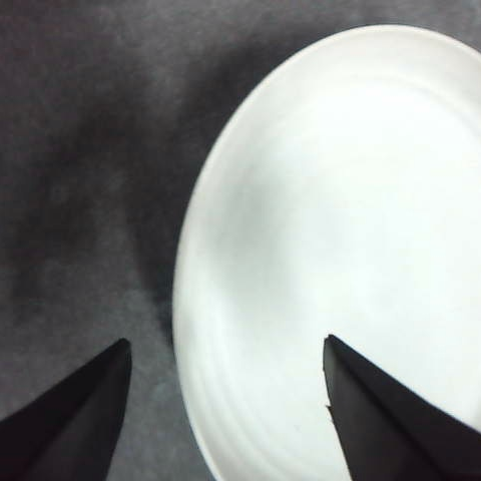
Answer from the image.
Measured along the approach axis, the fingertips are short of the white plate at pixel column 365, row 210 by 8.7 centimeters.
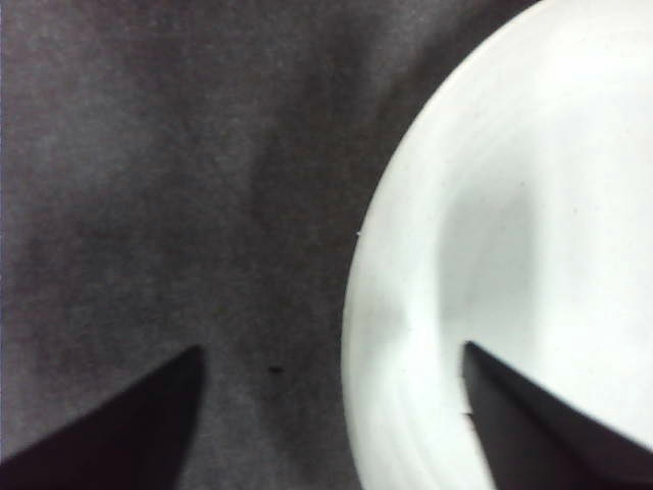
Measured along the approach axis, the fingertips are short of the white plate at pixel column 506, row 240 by 3.0 centimeters.
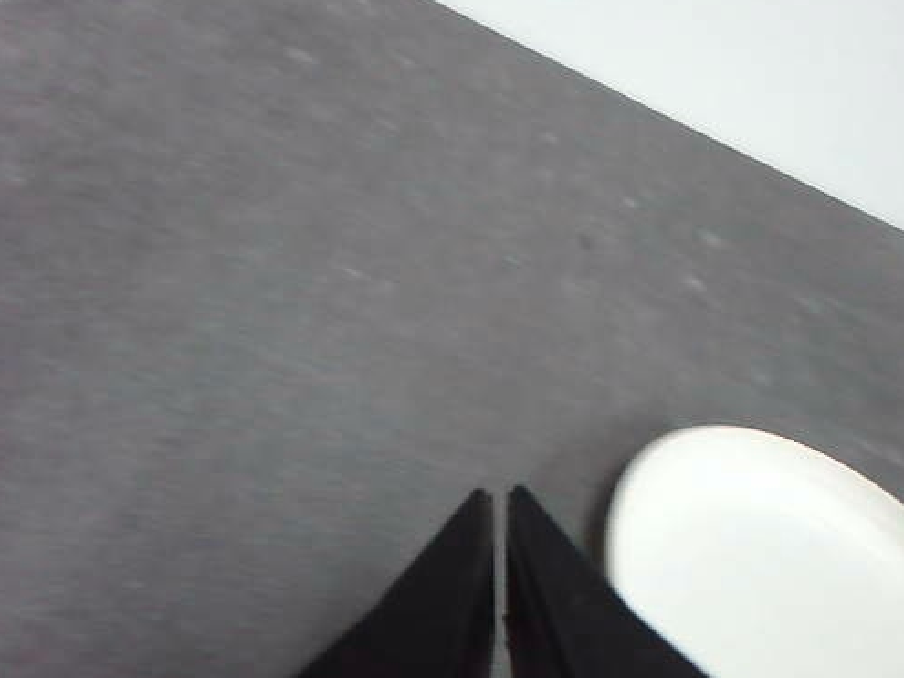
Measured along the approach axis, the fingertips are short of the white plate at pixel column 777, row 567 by 18.9 centimeters.
